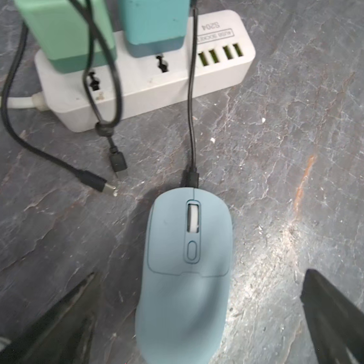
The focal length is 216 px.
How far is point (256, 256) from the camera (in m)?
0.168
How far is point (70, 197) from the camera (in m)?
0.154
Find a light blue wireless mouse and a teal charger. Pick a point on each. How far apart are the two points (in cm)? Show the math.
Light blue wireless mouse: at (187, 261), depth: about 13.2 cm
Teal charger: at (153, 12), depth: about 12.4 cm
Gap across the image: about 14.0 cm
Depth gap = 13.2 - 12.4 = 0.8 cm
Distance = sqrt(gap across the image^2 + depth gap^2) = sqrt(14.0^2 + 0.8^2) = 14.0 cm
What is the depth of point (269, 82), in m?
0.208
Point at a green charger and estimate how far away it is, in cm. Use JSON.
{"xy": [57, 22], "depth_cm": 11.0}
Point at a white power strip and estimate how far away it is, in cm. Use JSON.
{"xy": [144, 78], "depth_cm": 15.2}
